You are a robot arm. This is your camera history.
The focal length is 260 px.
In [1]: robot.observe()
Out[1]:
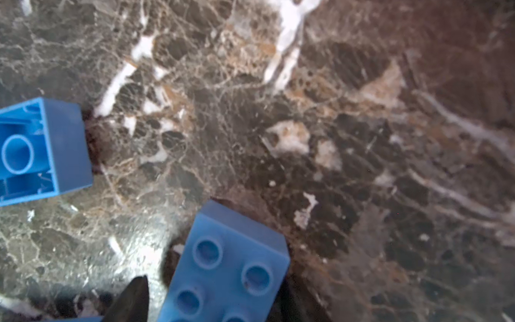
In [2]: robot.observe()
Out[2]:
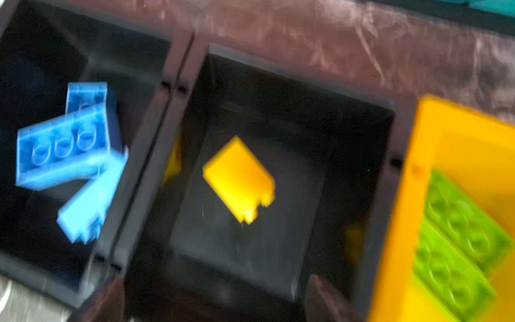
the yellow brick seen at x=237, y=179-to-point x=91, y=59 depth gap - 28 millimetres
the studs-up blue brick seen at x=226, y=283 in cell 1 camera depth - 82 millimetres
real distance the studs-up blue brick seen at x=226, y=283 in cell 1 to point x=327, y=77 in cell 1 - 74 millimetres
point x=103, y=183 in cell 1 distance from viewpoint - 101 millimetres
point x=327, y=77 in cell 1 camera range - 97 millimetres
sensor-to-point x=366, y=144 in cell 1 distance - 99 millimetres
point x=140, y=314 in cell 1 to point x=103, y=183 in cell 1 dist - 50 millimetres
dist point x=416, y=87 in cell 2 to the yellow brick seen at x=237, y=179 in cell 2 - 164 millimetres
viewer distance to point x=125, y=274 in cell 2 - 117 millimetres
